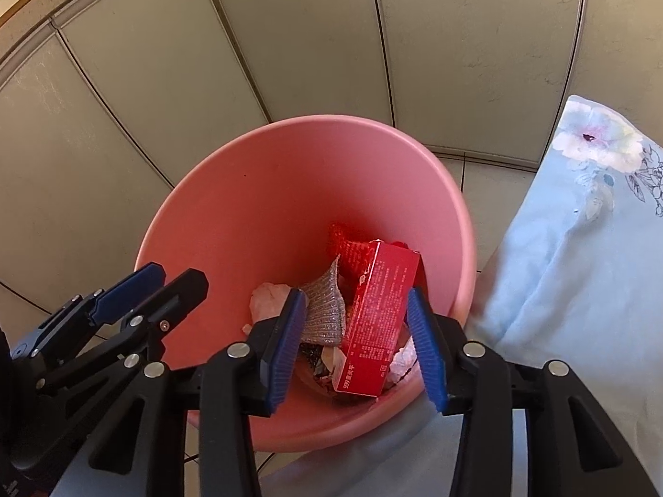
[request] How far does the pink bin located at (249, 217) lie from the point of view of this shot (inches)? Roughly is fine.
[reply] 10in.
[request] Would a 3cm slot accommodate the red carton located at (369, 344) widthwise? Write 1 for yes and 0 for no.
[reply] 0
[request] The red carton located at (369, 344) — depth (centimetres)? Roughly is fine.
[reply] 23cm.
